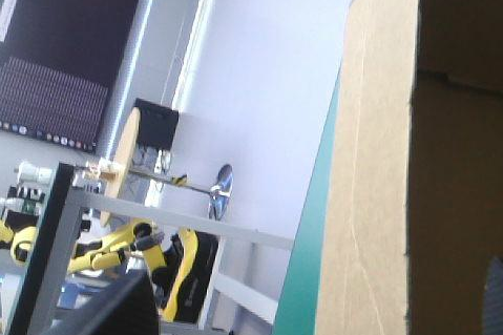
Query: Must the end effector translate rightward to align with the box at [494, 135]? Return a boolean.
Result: True
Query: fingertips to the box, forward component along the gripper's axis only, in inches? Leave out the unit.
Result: 7.0
